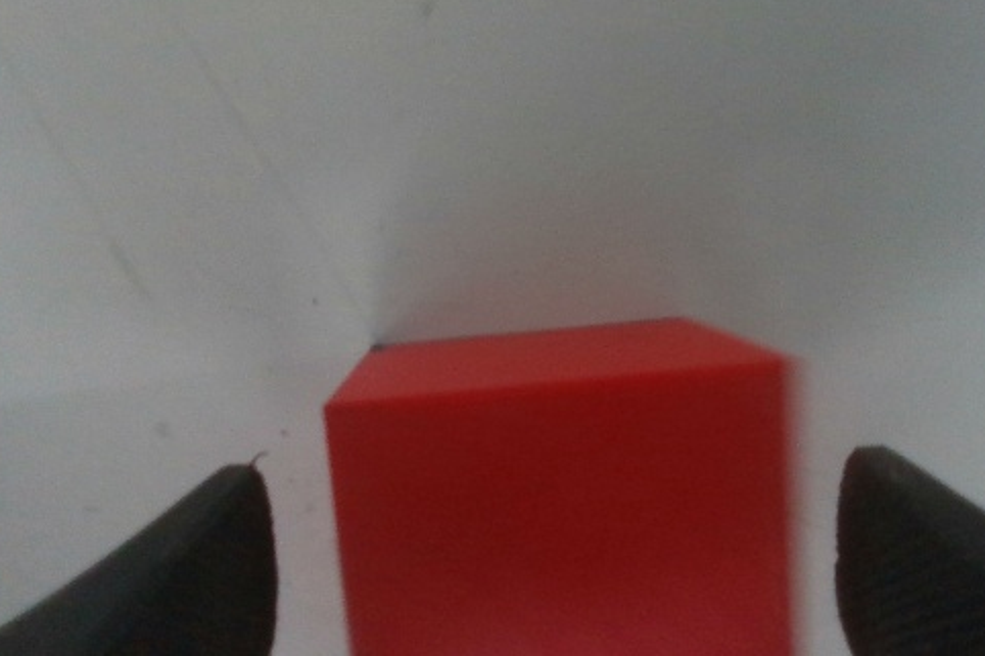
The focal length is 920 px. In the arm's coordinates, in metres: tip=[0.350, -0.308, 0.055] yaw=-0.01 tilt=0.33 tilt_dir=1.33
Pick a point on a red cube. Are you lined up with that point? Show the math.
Red cube: pixel (556, 481)
Going straight down, the gripper lands at: (564, 515)
Error right in the image ≈ -0.002 m
Error up in the image ≈ 0.007 m
Image right, in the arm's axes = (cos(yaw), sin(yaw)) = (cos(-0.01), sin(-0.01)) = (1.000, -0.010)
Image up, in the arm's axes = (-sin(yaw), cos(yaw)) = (0.010, 1.000)
Move = error right * image right + error up * image up = -0.002 * (1.000, -0.010) + 0.007 * (0.010, 1.000) = (-0.002, 0.007) m
Target = tip + move = (0.350, -0.308) + (-0.002, 0.007) = (0.348, -0.301) m
Length of the move = sqrt((-0.002)^2 + 0.007^2) = 0.007 m
Lined up (within 0.02 m)? 0.007 < 0.02, so yes
